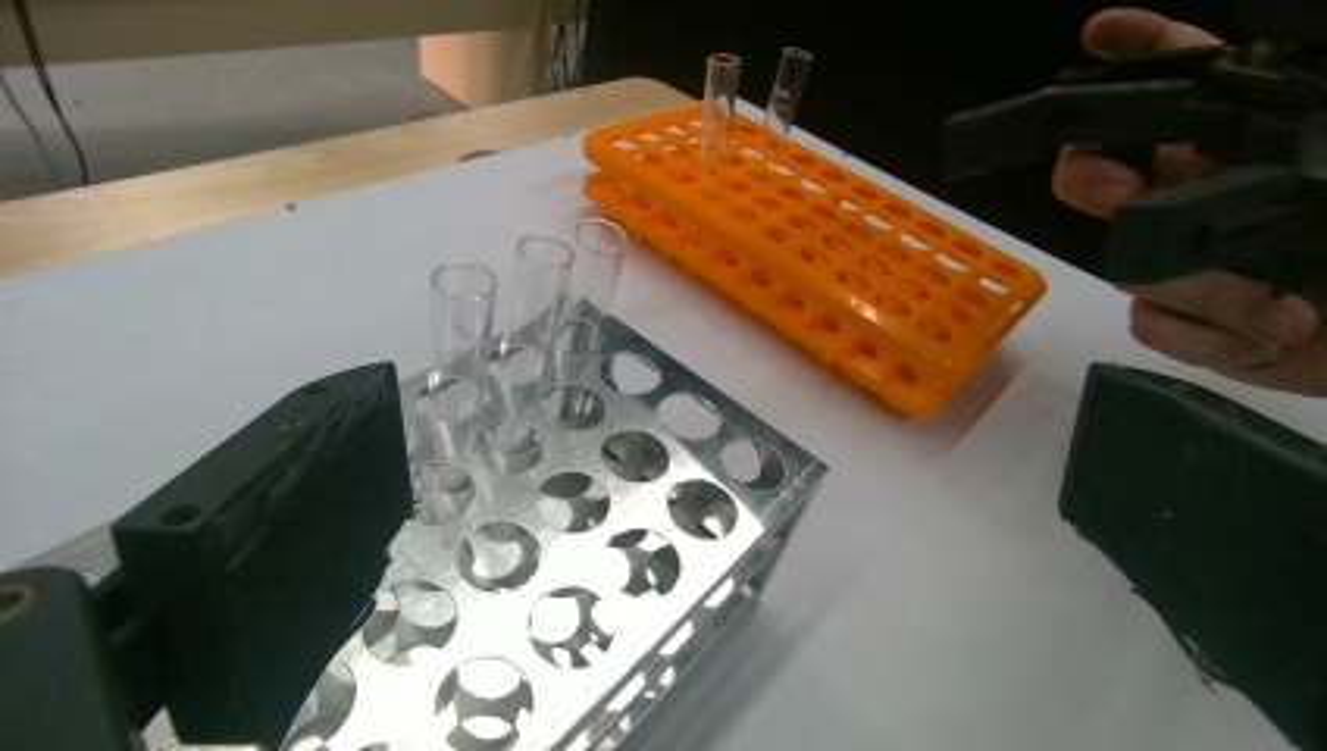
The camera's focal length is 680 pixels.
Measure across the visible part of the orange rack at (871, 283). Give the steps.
True span ≈ 24.0 cm
Edge pixels: (592, 135), (988, 351)
Span in pixels = √((988 − 592)² + (351 − 135)²) = 451 px
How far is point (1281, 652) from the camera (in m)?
0.07
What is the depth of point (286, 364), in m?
0.28
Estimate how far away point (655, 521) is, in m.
0.17
